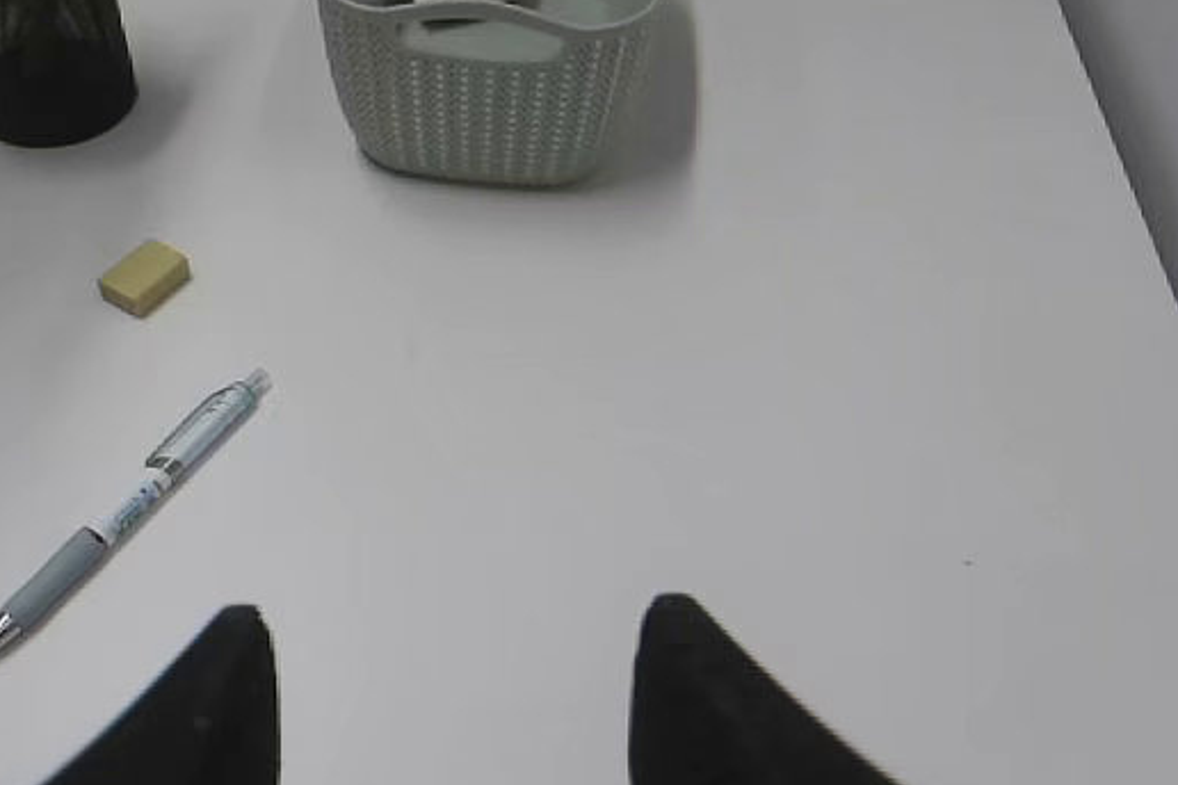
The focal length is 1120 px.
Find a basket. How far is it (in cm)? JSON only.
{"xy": [460, 92], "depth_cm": 46.6}
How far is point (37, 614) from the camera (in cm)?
37.0
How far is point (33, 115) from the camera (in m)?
0.512
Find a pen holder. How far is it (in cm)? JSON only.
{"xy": [28, 17], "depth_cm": 47.8}
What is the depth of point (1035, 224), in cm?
51.3
